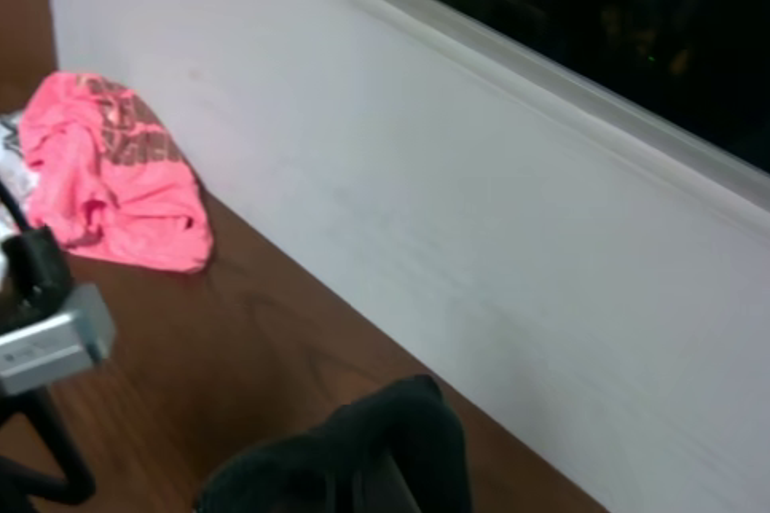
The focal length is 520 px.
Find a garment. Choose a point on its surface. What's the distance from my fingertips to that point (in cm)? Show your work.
Where the fingertips would meet: pixel (345, 470), depth: about 9.5 cm
Garment: pixel (115, 198), depth: about 70.5 cm
Ahead = object depth - fingertip depth = 70.5 - 9.5 = 61.0 cm
Right of the fingertips: about -31.5 cm
Down from the fingertips: about -14.8 cm
Straight-line distance = sqrt(ahead^2 + right^2 + down^2) = sqrt(61.0^2 + (-31.5)^2 + (-14.8)^2) = 70.2 cm
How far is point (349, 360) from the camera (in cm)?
65.1
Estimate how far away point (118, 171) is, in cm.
73.8
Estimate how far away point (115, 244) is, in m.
0.669
